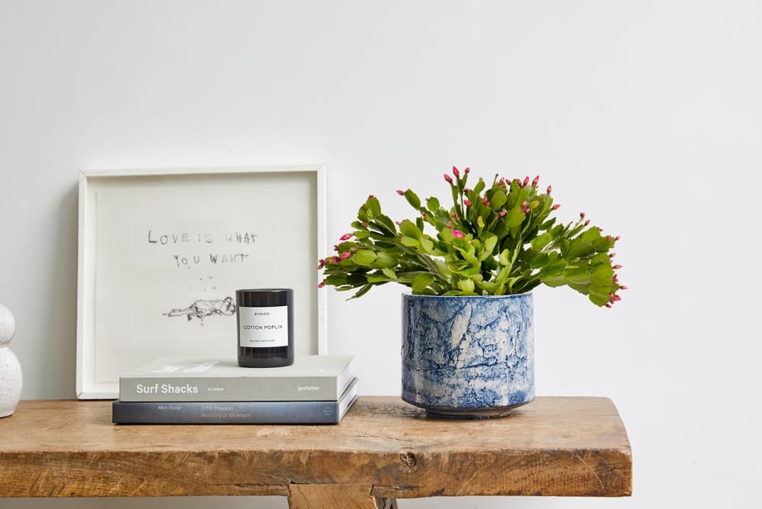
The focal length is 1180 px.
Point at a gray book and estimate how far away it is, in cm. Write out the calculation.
Location: (235, 410)
Endpoints: (111, 413), (353, 401)
Span in pixels = sqrt((353 - 111)**2 + (413 - 401)**2) = 242 px
True span ~ 28.2 cm
Distance from the camera = focal length * true span / span in pixels = 1180 * 28.2 / 242 = 137.5 cm
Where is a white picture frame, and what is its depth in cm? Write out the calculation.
Location: (177, 263)
Endpoints: (78, 311), (323, 204)
Span in pixels = sqrt((323 - 78)**2 + (311 - 204)**2) = 267 px
True span ~ 36.4 cm
Distance from the camera = focal length * true span / span in pixels = 1180 * 36.4 / 267 = 160.9 cm
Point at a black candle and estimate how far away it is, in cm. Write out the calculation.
Location: (265, 327)
Endpoints: (264, 288), (265, 367)
Span in pixels = sqrt((265 - 264)**2 + (367 - 288)**2) = 79 px
True span ~ 9.4 cm
Distance from the camera = focal length * true span / span in pixels = 1180 * 9.4 / 79 = 140.4 cm
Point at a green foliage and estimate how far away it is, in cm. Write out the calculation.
Location: (476, 246)
Endpoints: (321, 259), (613, 246)
Span in pixels = sqrt((613 - 321)**2 + (259 - 246)**2) = 292 px
True span ~ 33.9 cm
Distance from the camera = focal length * true span / span in pixels = 1180 * 33.9 / 292 = 137.0 cm
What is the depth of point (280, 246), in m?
1.600
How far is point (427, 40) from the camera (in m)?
1.602
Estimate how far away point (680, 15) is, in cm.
156.8
